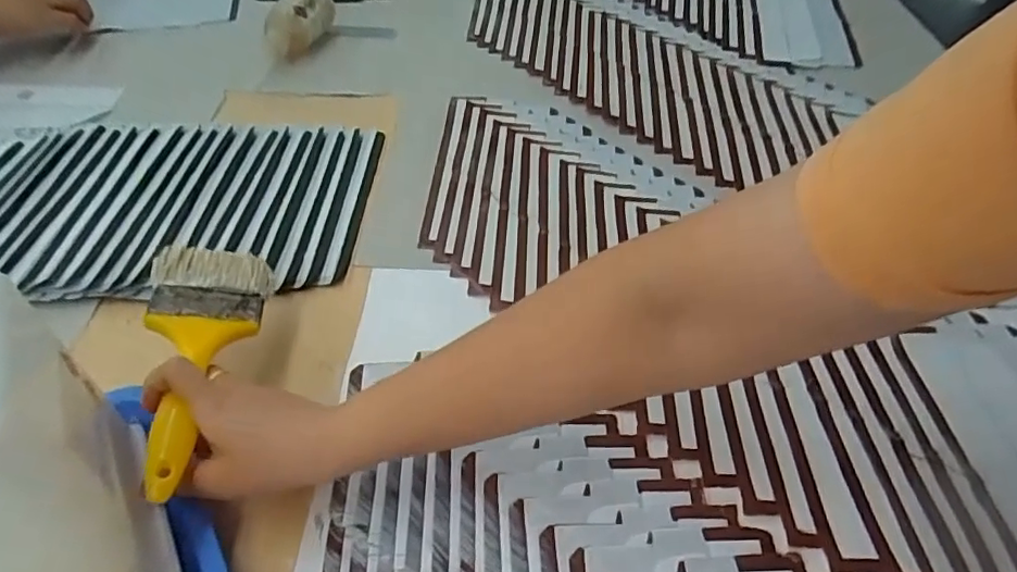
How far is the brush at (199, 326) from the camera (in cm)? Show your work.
Edges: (198, 247), (164, 503)
Actual span across the line of sight ≈ 16.8 cm
Span in the image = √((198 − 164)² + (503 − 247)²) = 258 px
Focal length ≈ 620 px
Distance from the camera = focal length × actual span ÷ span in the image = 620 × 16.8 ÷ 258 = 40.4 cm
